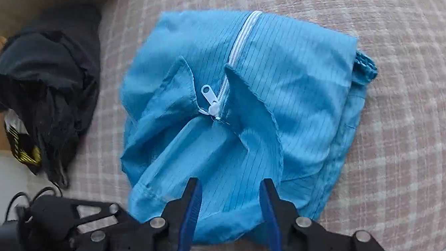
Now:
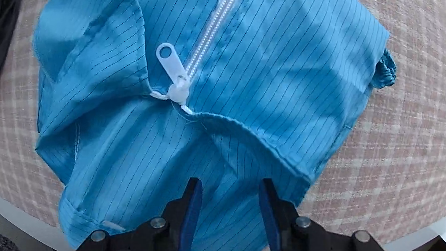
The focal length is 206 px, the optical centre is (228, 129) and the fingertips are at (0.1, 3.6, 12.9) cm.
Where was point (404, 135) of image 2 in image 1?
[422, 123]
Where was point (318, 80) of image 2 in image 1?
[304, 86]
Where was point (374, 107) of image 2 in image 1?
[379, 108]
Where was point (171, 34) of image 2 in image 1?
[208, 80]
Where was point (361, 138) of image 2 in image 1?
[375, 138]
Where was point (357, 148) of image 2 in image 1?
[375, 148]
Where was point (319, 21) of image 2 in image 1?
[292, 49]
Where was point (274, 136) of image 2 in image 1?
[284, 133]
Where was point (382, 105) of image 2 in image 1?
[386, 104]
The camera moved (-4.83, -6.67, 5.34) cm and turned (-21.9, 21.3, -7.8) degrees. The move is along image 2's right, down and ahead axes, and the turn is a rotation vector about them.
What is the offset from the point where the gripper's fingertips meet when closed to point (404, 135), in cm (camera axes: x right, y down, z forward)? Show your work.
In image 1: (422, 123)
Lens distortion: large, but it has little effect on this depth
Corrected for the turn = (422, 123) rotated by (21.9, -21.3, 7.8) degrees = (321, 68)
Disparity in x = 321 - 404 = -83 px
Pixels from centre = 321 - 228 = 93 px
Depth = (focal length * move right - pixels from centre * move ahead) / disparity = (206 * (-4.83) - 93 * 5.34) / (-83) = (-994.98 - 496.62) / (-83) = -1491.6 / (-83) = 18.0 cm
Right of the camera ≈ 21.3 cm
Down from the camera ≈ 0.7 cm
Offset = (right, down, depth) - fingertips = (21.3, 0.7, 18.0) - (0.1, 3.6, 12.9) = (21.2, -2.9, 5.1) cm
If I closed now, would that point be between the fingertips? no
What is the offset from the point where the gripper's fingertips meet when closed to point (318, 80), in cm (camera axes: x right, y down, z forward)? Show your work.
In image 1: (304, 86)
Lens distortion: large, but it has little effect on this depth
Corrected for the turn = (304, 86) rotated by (21.9, -21.3, 7.8) degrees = (240, 6)
Disparity in x = 240 - 318 = -78 px
Pixels from centre = 240 - 228 = 12 px
Depth = (focal length * move right - pixels from centre * move ahead) / disparity = (206 * (-4.83) - 12 * 5.34) / (-78) = (-994.98 - 64.08) / (-78) = -1059.06 / (-78) = 13.6 cm
Right of the camera ≈ 6.5 cm
Down from the camera ≈ -3.5 cm
Offset = (right, down, depth) - fingertips = (6.5, -3.5, 13.6) - (0.1, 3.6, 12.9) = (6.4, -7.1, 0.7) cm
If I closed now, would that point be between the fingertips? no
